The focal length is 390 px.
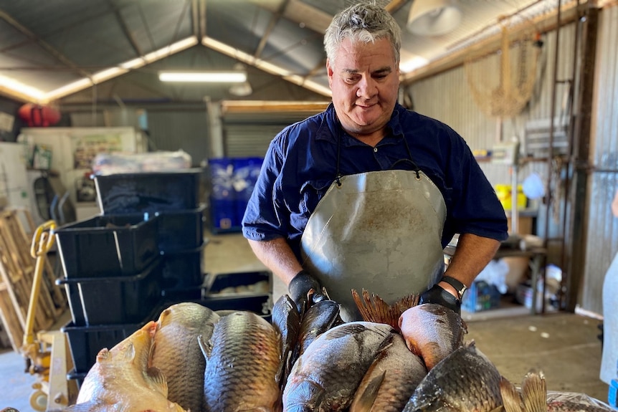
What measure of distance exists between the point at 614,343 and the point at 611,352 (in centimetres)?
10

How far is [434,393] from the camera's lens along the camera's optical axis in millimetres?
702

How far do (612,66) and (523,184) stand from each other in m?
1.47

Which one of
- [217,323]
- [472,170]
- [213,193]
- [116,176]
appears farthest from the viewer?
[213,193]

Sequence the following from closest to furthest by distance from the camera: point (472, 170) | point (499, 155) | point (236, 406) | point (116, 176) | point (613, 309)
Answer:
point (236, 406) → point (472, 170) → point (613, 309) → point (116, 176) → point (499, 155)

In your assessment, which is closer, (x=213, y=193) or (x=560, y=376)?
(x=560, y=376)

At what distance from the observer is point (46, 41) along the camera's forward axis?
23.5 feet

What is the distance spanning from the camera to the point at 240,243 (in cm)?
832

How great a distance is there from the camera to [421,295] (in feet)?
4.47

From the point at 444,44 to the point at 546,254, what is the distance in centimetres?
377

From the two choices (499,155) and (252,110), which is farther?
(252,110)

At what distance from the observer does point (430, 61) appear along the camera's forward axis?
7.09 m

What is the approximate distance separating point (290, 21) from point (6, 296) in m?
6.92

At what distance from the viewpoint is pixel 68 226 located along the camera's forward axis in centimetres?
235

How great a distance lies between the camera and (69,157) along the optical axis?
8.90m

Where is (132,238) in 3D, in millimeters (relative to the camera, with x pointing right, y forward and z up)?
(-1006, 2213, -184)

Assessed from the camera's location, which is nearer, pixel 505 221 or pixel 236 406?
pixel 236 406

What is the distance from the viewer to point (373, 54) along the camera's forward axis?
1261mm

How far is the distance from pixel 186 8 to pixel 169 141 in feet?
14.3

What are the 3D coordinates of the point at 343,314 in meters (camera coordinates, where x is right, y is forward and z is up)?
(0.14, 1.59, -0.44)

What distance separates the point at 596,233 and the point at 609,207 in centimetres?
32

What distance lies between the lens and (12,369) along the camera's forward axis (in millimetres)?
3613

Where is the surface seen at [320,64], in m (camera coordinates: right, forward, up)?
(0.27, 9.38, 3.42)
